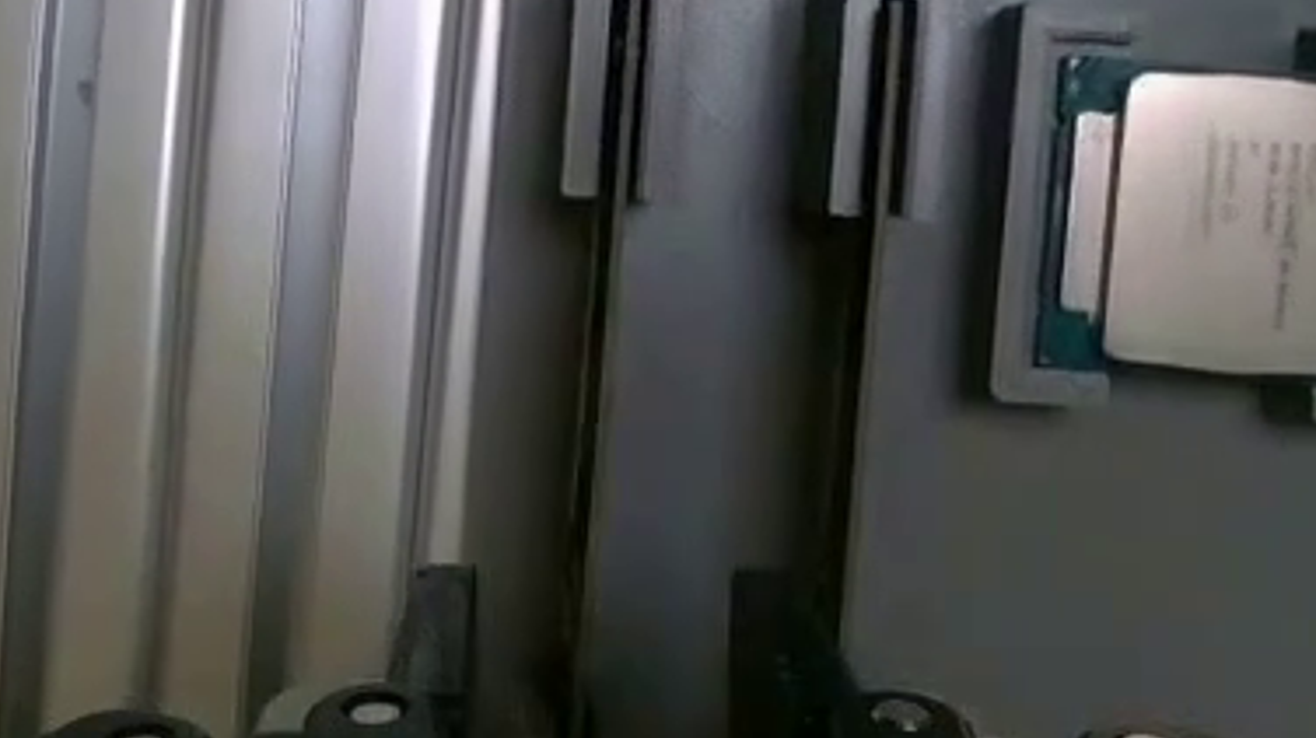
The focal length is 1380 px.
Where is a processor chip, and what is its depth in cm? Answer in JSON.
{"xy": [1240, 271], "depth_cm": 19.4}
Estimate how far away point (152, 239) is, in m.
0.214
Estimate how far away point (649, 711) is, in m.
0.209
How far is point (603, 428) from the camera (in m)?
0.204
